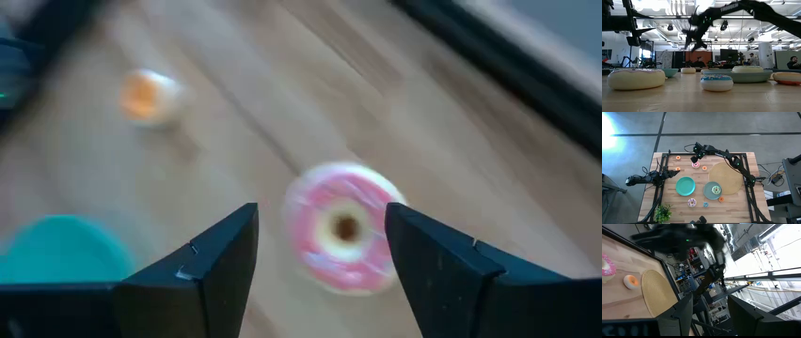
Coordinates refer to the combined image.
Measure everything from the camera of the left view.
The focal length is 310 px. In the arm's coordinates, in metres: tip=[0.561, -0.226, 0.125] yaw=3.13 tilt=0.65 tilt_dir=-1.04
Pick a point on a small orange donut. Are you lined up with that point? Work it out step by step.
Small orange donut: at (145, 95)
Spot straight below the gripper: (370, 221)
Gap right in the picture: about -0.203 m
Gap up in the picture: about 0.116 m
Picture right, in the arm's axes = (cos(yaw), sin(yaw)) = (cos(3.13), sin(3.13)) = (-1.000, 0.012)
Picture up, in the arm's axes = (-sin(yaw), cos(yaw)) = (-0.012, -1.000)
Move = gap right * picture right + gap up * picture up = -0.203 * (-1.000, 0.012) + 0.116 * (-0.012, -1.000) = (0.202, -0.118) m
Goal = tip + move = (0.561, -0.226) + (0.202, -0.118) = (0.763, -0.344) m
Distance to move = sqrt(0.202^2 + (-0.118)^2) = 0.234 m
Lined up (within 0.02 m)? 0.234 >= 0.02, so no
